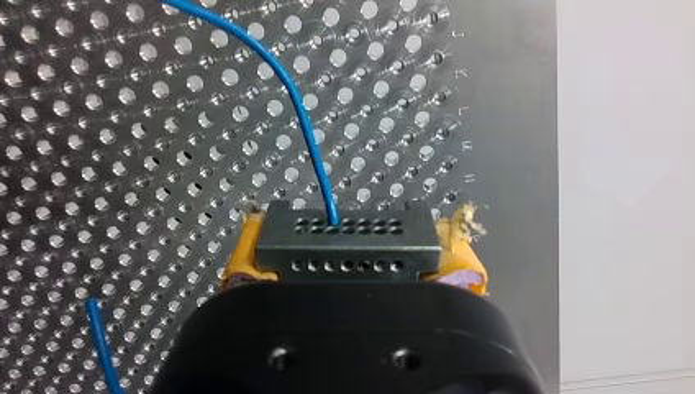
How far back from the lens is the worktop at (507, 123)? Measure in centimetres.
About 27.4 cm.
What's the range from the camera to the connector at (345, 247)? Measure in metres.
About 0.114 m.
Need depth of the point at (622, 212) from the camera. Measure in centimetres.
About 32.3 cm.
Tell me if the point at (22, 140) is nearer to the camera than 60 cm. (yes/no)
Yes.
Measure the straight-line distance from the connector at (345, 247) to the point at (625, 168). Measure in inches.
About 10.4 in.
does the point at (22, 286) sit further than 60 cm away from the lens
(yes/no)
No.
